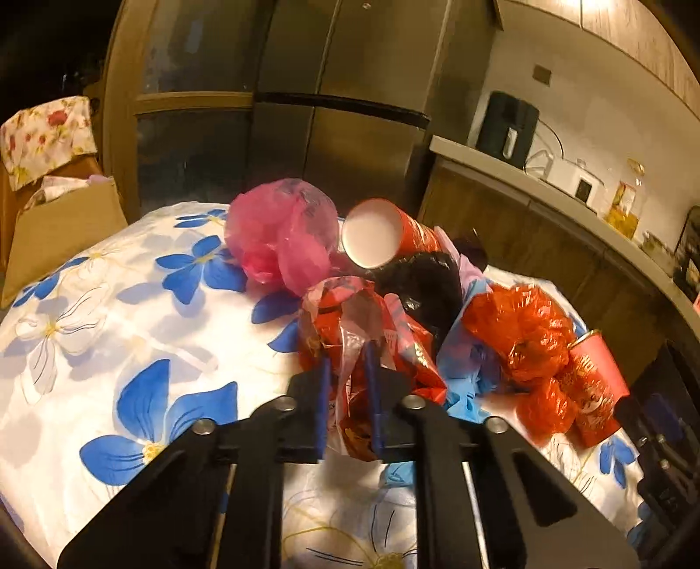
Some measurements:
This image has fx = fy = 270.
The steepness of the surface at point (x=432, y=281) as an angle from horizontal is 58 degrees.
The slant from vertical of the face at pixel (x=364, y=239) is 24 degrees.
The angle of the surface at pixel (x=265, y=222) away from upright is 9 degrees.
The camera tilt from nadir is 58 degrees.
